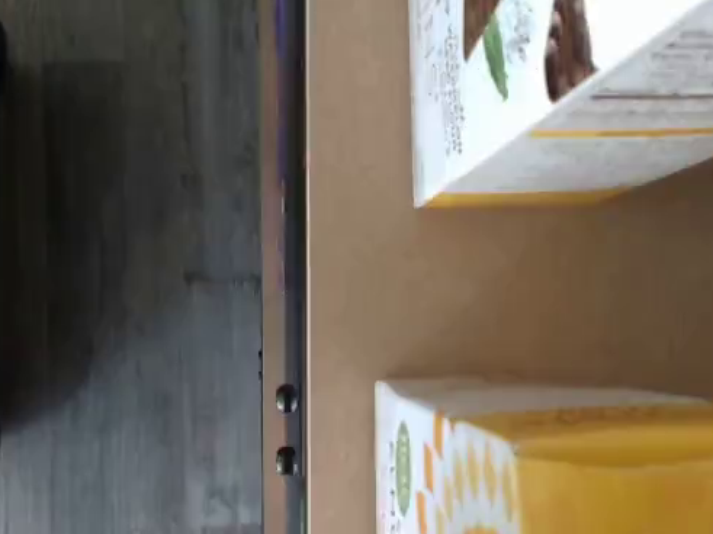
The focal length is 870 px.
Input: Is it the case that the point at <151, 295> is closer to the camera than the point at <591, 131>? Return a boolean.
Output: false
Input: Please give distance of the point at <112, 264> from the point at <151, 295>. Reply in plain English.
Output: approx 5 centimeters
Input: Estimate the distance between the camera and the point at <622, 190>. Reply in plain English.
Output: 22 centimeters or so.
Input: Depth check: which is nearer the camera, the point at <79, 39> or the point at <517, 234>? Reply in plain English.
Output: The point at <517, 234> is in front.
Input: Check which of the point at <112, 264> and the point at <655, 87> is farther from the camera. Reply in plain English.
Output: The point at <112, 264>, it's more distant.
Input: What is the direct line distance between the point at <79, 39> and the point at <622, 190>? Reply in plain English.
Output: Roughly 86 centimeters.
